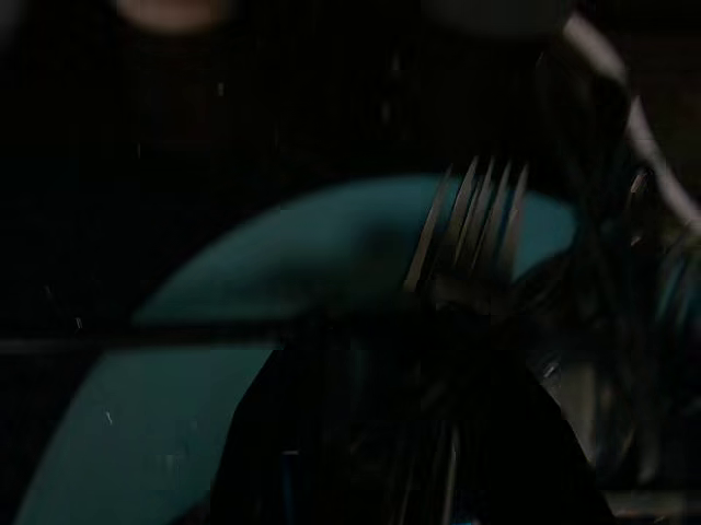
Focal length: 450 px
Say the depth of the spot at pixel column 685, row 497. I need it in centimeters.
The distance from the camera to the spot at pixel column 685, row 497 is 10.7 centimeters.

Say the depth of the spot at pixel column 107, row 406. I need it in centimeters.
The distance from the camera to the spot at pixel column 107, row 406 is 11.5 centimeters.

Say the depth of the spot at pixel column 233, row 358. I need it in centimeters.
The distance from the camera to the spot at pixel column 233, row 358 is 12.4 centimeters.

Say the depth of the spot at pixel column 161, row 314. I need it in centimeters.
The distance from the camera to the spot at pixel column 161, row 314 is 12.6 centimeters.

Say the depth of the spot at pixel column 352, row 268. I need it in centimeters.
The distance from the camera to the spot at pixel column 352, row 268 is 14.1 centimeters.

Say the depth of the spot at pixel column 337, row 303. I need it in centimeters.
The distance from the camera to the spot at pixel column 337, row 303 is 13.4 centimeters.

